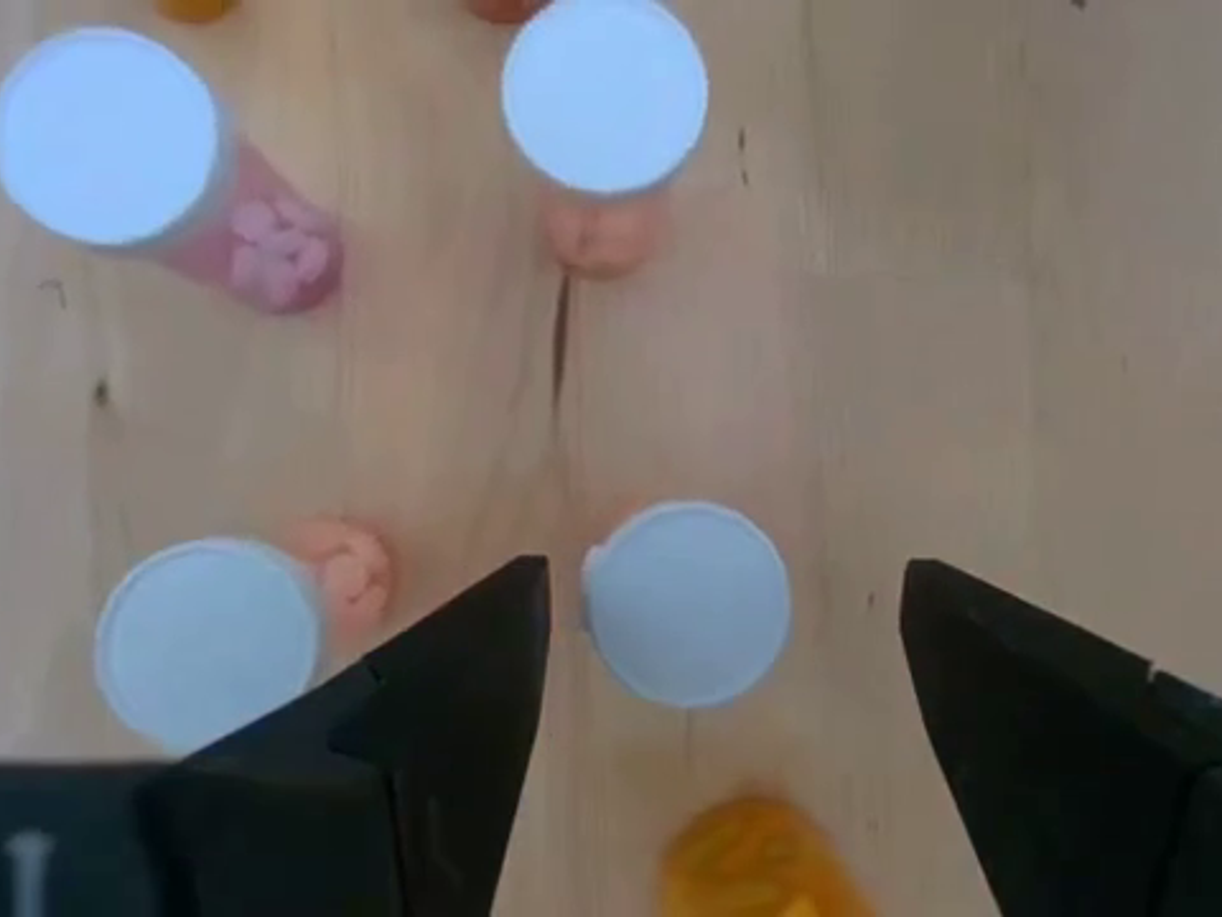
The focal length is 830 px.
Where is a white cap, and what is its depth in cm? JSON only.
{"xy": [604, 64], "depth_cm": 10.0}
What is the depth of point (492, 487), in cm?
15.9
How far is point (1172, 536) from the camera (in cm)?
17.2
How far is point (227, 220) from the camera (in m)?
0.116
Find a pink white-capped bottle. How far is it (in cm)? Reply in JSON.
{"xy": [128, 166], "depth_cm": 9.5}
